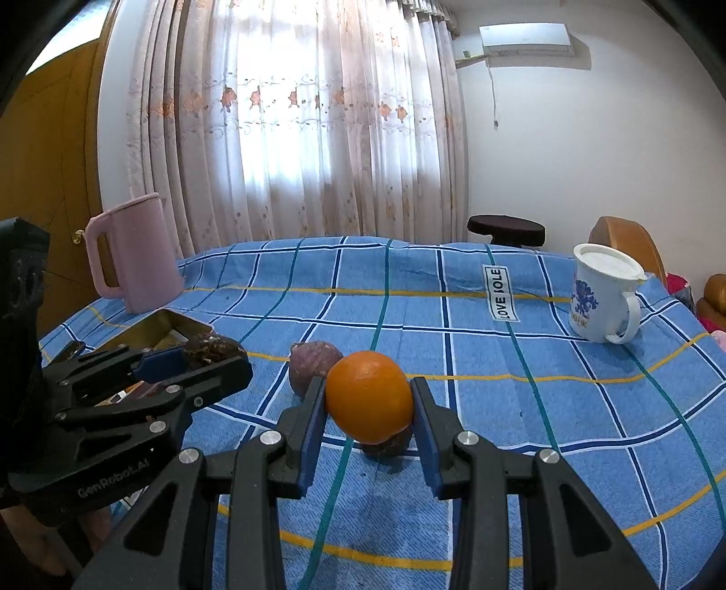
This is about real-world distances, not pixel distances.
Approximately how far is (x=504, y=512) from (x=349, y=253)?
403 millimetres

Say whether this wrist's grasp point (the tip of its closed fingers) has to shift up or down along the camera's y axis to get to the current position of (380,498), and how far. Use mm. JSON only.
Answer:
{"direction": "down", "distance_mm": 76}

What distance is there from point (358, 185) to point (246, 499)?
156.2 centimetres

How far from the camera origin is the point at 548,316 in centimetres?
30.8

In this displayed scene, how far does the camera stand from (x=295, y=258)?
44.4 centimetres

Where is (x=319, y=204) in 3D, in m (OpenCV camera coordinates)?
(-0.238, -0.555, 1.344)

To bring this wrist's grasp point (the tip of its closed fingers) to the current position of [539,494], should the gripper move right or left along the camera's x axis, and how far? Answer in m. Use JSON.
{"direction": "right", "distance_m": 0.045}

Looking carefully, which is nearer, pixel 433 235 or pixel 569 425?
pixel 569 425

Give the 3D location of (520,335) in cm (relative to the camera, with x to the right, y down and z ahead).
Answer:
(17.4, 2.5, 28.0)

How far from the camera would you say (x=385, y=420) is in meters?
0.10

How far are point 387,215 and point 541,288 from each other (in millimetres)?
1476

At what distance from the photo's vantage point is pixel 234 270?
46.6cm

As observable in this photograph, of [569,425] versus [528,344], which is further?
[528,344]

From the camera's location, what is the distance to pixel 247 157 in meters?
1.00

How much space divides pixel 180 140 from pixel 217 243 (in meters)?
0.49

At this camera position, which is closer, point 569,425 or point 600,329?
point 569,425

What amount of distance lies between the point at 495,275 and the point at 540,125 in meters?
2.28

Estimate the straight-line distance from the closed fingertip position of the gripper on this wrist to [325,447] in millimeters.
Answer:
83

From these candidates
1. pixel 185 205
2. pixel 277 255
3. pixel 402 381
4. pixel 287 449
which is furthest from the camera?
pixel 185 205

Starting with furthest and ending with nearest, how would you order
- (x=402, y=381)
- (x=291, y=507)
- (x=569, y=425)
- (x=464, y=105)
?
(x=464, y=105)
(x=569, y=425)
(x=291, y=507)
(x=402, y=381)

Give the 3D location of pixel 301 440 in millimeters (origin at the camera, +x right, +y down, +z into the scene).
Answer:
(-20, 39, 76)

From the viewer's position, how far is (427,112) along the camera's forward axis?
1646 millimetres

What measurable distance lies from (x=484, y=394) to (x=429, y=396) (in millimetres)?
135

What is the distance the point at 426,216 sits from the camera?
6.539 feet

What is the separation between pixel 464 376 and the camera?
232 mm

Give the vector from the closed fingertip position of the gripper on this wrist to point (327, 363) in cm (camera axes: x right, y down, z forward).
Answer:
(-2.9, 0.1, 7.4)

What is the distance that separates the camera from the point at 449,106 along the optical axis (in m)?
1.76
